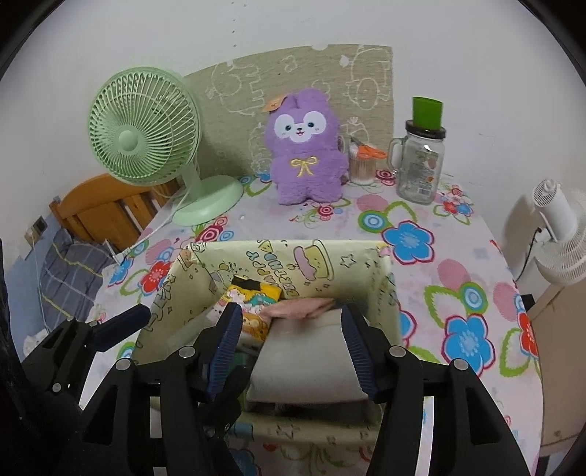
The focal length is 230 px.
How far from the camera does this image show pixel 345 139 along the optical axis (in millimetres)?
420

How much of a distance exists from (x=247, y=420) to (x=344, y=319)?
0.272ft

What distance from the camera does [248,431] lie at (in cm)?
9.3

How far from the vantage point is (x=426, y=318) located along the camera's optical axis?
8.51 inches

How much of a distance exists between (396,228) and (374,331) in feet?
0.900

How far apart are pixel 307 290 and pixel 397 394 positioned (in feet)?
0.571

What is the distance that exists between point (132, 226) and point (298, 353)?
0.854m

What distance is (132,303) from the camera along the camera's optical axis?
29.5 cm

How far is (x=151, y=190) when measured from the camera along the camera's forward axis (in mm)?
541

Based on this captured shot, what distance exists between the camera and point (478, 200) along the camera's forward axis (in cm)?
44.6

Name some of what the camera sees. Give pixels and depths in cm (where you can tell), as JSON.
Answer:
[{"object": "white pack", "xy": [311, 351], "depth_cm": 13.7}, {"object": "purple plush", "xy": [306, 146], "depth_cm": 34.6}, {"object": "white fan", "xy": [560, 230]}, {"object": "pink pack", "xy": [300, 307], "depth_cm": 18.5}, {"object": "cream cartoon-print box", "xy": [293, 256], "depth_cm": 20.1}, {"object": "yellow tissue pack", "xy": [253, 300], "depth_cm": 19.8}]

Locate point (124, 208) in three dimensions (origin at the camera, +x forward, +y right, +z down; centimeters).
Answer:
(65.1, -61.3, -15.6)

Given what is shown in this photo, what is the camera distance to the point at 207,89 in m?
0.375

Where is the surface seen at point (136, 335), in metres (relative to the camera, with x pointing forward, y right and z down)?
(0.252, -0.223, 0.123)

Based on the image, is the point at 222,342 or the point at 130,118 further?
the point at 130,118

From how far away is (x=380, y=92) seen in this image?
339 millimetres

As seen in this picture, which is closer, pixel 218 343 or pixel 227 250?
pixel 218 343

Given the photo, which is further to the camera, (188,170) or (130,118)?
(188,170)
